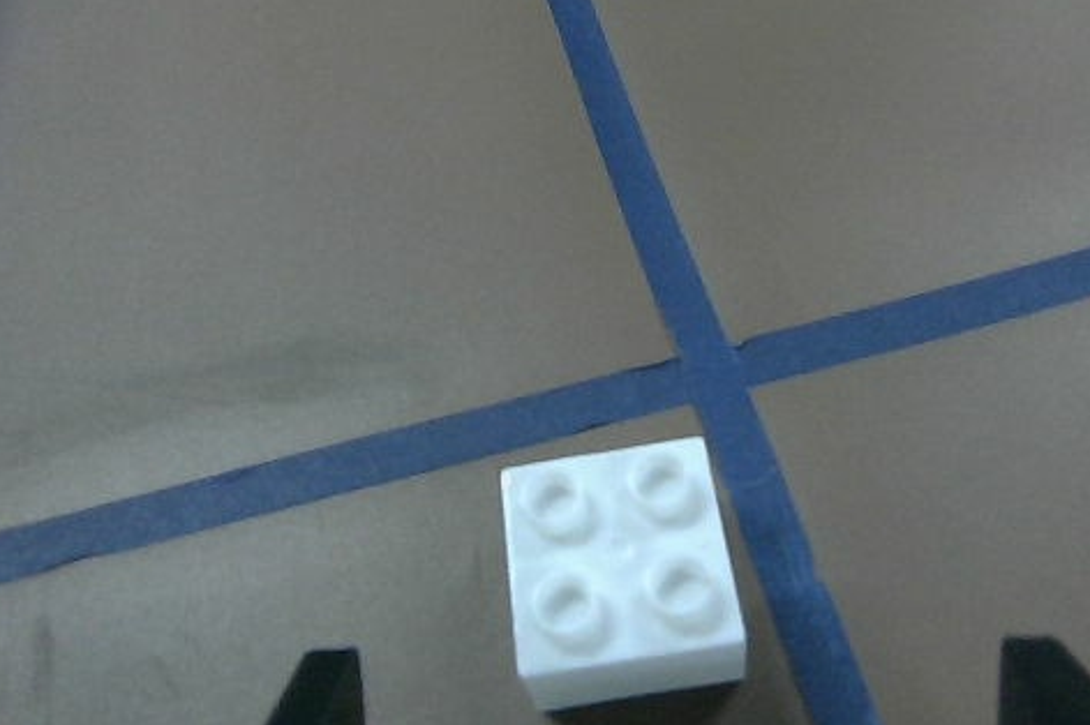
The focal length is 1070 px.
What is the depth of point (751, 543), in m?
0.174
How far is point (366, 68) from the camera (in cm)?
25.1
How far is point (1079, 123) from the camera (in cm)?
22.1
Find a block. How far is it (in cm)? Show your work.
Pixel: (624, 608)
Edges: (598, 452), (638, 694)
Apparent size = sqrt((638 - 598)**2 + (694 - 452)**2) = 245 px
Actual size ~ 3.5 cm
Distance = focal length * actual size / apparent size = 1070 * 3.5 / 245 = 15.3 cm
